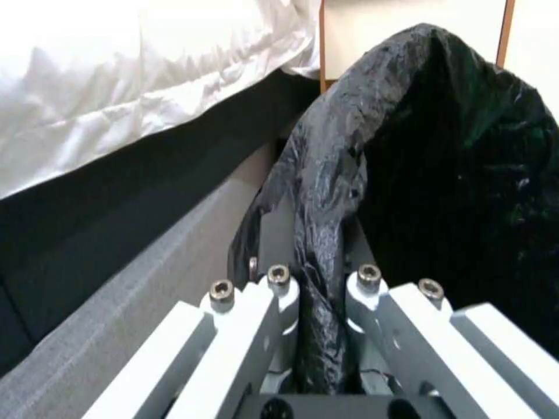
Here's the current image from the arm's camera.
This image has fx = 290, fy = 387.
In this image, the depth of the spot at pixel (420, 85) is roughly 5.4 inches.
A straight line from the spot at pixel (137, 123) to the spot at pixel (420, 85) would be 11.3 inches long.
The spot at pixel (216, 357) lies at a distance from the spot at pixel (312, 278) of about 1.6 inches.
